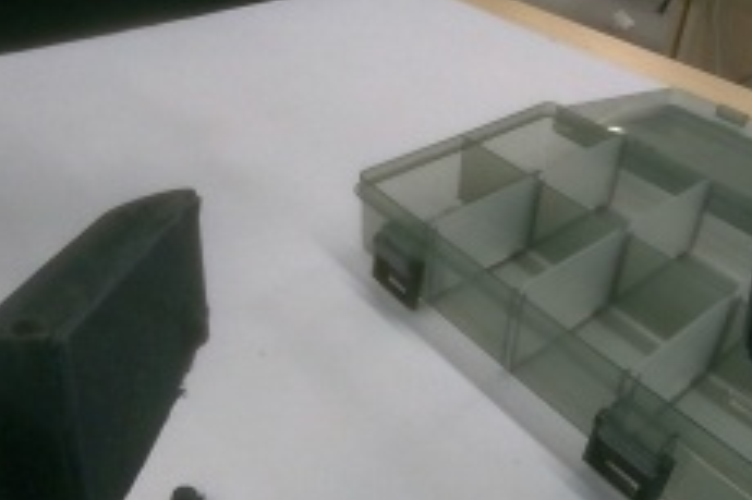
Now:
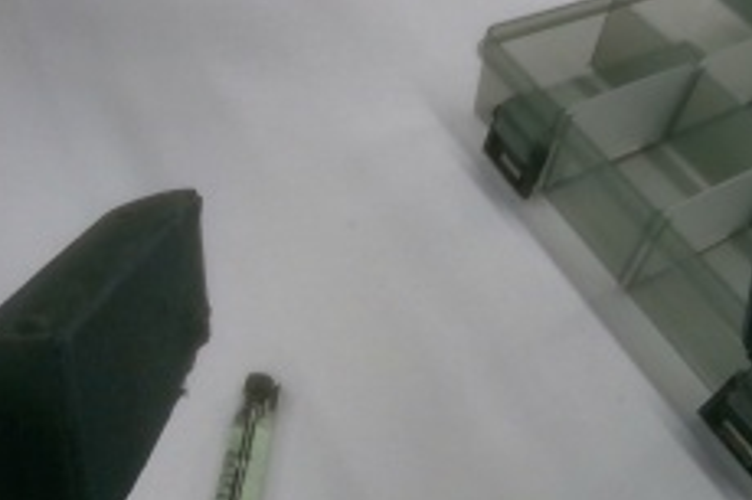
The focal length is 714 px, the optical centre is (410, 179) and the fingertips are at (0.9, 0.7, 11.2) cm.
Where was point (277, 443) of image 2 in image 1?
out of view
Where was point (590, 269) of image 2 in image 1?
[477, 359]
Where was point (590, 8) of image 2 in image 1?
[446, 148]
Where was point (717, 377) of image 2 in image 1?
[594, 426]
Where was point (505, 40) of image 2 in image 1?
[377, 182]
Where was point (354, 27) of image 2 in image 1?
[250, 193]
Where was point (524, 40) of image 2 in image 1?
[394, 180]
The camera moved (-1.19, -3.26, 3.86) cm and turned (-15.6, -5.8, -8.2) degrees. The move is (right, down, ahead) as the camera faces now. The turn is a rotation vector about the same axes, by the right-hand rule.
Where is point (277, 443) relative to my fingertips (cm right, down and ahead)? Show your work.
Match in image 1: out of view, so can't triangulate
Depth by eye ~ 19.8 cm
Right of the camera = (x - centre x) * depth / focal length = (277 - 410) * 19.8 / 714 = -3.7 cm
Down from the camera = (y - centre y) * depth / focal length = (443 - 179) * 19.8 / 714 = 7.3 cm
Offset = (right, down, depth) - fingertips = (-3.7, 7.3, 19.8) - (0.9, 0.7, 11.2) = (-4.6, 6.6, 8.6) cm
Would closing now pinch that exact spot? no
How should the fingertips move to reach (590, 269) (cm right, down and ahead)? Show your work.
Match in image 1: (477, 359)
Lens distortion: small
Corrected for the turn = (477, 359) rotated by (15.6, 5.8, 8.2) degrees = (535, 175)
Parallax in y = 175 - 269 = -94 px
Pixels from centre = 175 - 179 = -4 px
Depth = (focal length * move down - pixels from centre * move ahead) / parallax = (714 * (-3.26) - (-4) * 3.86) / (-94) = (-2327.64 - (-15.44)) / (-94) = -2312.2 / (-94) = 24.6 cm
Right of the camera = (x - centre x) * depth / focal length = (590 - 410) * 24.6 / 714 = 6.2 cm
Down from the camera = (y - centre y) * depth / focal length = (269 - 179) * 24.6 / 714 = 3.1 cm
Offset = (right, down, depth) - fingertips = (6.2, 3.1, 24.6) - (0.9, 0.7, 11.2) = (5.3, 2.4, 13.4) cm
Would closing now pinch that exact spot? no
